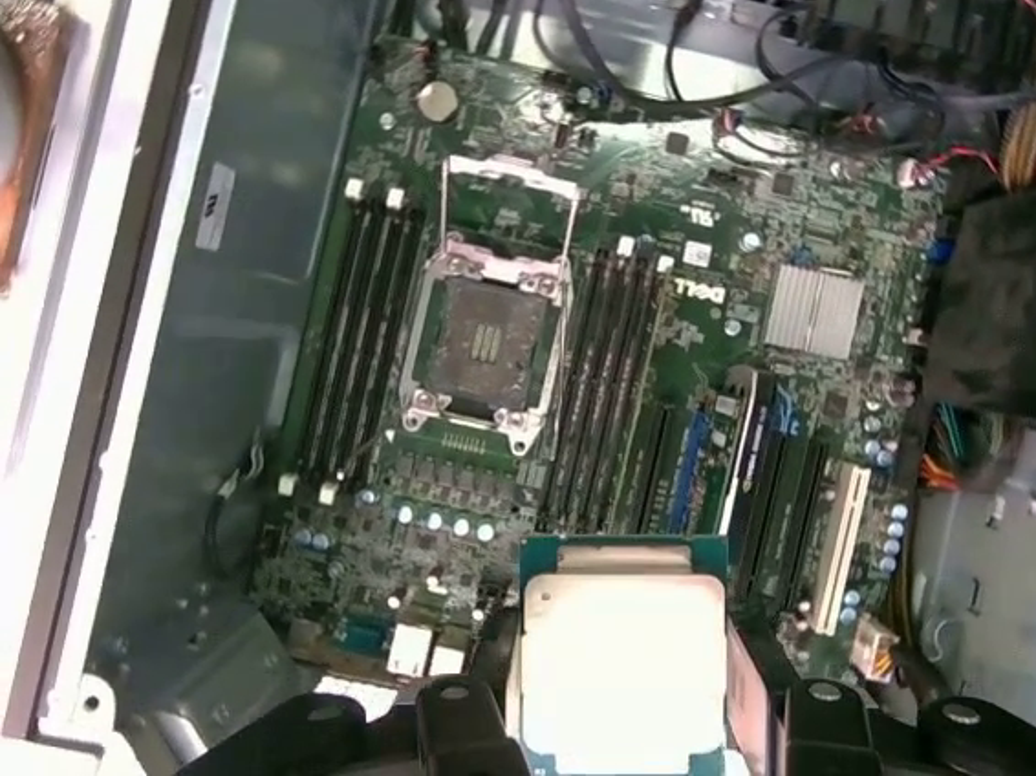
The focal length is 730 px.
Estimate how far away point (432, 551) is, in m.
0.37
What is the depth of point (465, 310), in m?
0.37
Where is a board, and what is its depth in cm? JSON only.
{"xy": [714, 262], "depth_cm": 37.4}
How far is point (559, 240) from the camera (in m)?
0.37
